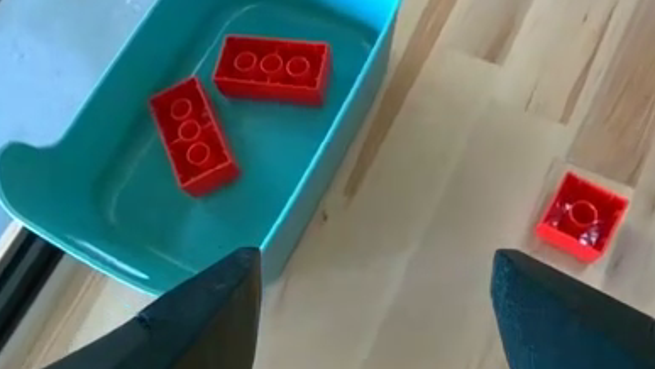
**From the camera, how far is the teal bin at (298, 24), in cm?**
Depth: 34.7 cm.

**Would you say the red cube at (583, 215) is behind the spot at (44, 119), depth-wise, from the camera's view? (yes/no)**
no

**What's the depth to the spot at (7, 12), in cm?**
The depth is 146.0 cm.

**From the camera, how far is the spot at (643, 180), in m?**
0.283 m from the camera.

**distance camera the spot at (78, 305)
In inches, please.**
It's roughly 12.2 in from the lens.

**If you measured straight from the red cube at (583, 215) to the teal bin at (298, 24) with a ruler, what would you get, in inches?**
It's about 8.0 in.

